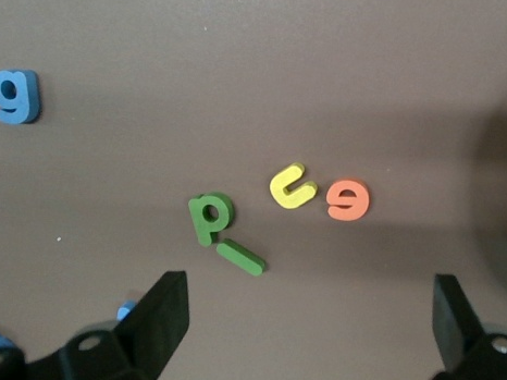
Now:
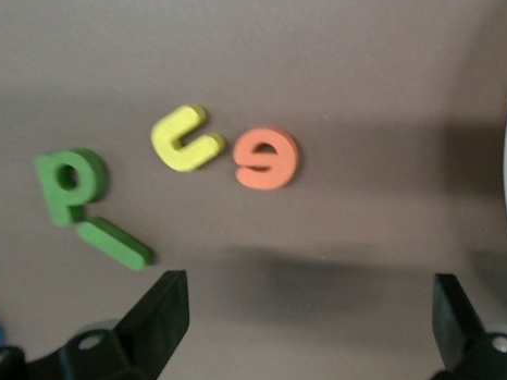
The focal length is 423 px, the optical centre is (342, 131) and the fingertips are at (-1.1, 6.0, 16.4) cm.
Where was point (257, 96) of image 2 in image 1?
[341, 156]
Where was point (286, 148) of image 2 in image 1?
[363, 193]
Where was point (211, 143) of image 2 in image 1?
[310, 189]
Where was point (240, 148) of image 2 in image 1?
[331, 193]
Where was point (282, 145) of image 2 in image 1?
[359, 190]
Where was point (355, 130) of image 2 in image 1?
[409, 178]
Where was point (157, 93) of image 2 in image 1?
[272, 153]
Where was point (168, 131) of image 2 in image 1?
[280, 181]
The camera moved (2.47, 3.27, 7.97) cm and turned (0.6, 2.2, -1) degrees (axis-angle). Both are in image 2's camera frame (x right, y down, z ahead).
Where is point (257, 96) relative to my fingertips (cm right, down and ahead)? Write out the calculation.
Same point in image 1: (341, 156)
Lens distortion: small
Corrected for the turn = (341, 156) rotated by (-0.6, -2.2, 1) degrees = (324, 160)
Parallax in x = 324 − 257 = 67 px
Pixels from centre = 324 − 342 = -18 px
Depth = (focal length × move right − pixels from centre × move ahead) ÷ parallax = (423 × 2.47 − (-18) × 7.97) ÷ 67 = (1044.81 − (-143.46)) ÷ 67 = 1188.27 ÷ 67 = 17.7 cm
Right of the camera = (x − centre x) × depth ÷ focal length = (257 − 342) × 17.7 ÷ 423 = -3.6 cm
Down from the camera = (y − centre y) × depth ÷ focal length = (96 − 131) × 17.7 ÷ 423 = -1.5 cm
From the fingertips = (right, down, depth) − fingertips = (-3.6, -1.5, 17.7) − (-1.1, 6.0, 16.4) = (-2.5, -7.5, 1.3) cm
Between the fingers? no
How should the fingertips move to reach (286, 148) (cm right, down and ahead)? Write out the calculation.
Same point in image 1: (363, 193)
Lens distortion: small
Corrected for the turn = (363, 193) rotated by (-0.6, -2.2, 1) degrees = (346, 198)
Parallax in x = 346 − 286 = 60 px
Pixels from centre = 346 − 342 = 4 px
Depth = (focal length × move right − pixels from centre × move ahead) ÷ parallax = (423 × 2.47 − 4 × 7.97) ÷ 60 = (1044.81 − 31.88) ÷ 60 = 1012.93 ÷ 60 = 16.9 cm
Right of the camera = (x − centre x) × depth ÷ focal length = (286 − 342) × 16.9 ÷ 423 = -2.2 cm
Down from the camera = (y − centre y) × depth ÷ focal length = (148 − 131) × 16.9 ÷ 423 = 0.7 cm
From the fingertips = (right, down, depth) − fingertips = (-2.2, 0.7, 16.9) − (-1.1, 6.0, 16.4) = (-1.1, -5.3, 0.5) cm
Between the fingers? no
